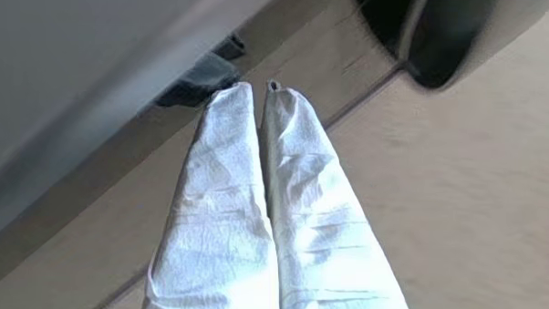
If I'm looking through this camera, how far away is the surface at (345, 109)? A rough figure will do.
37 centimeters.
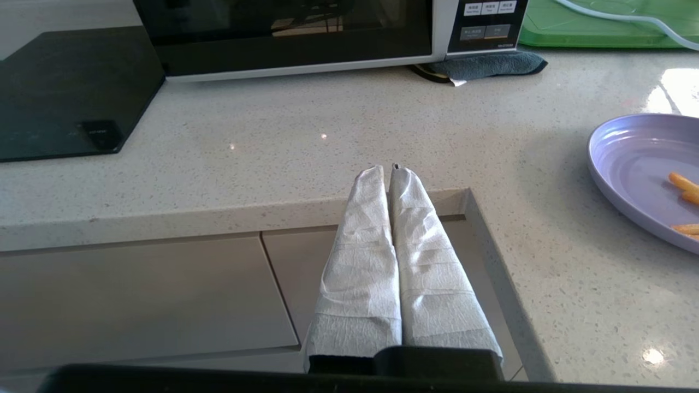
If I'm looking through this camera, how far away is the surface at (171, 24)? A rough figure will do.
43 centimeters.
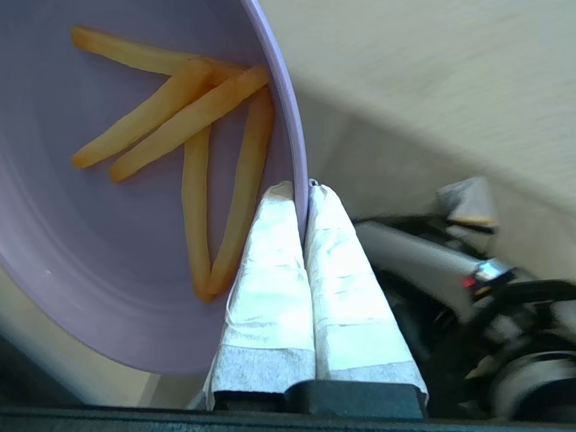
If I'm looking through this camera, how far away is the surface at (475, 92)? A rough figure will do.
25 centimeters.
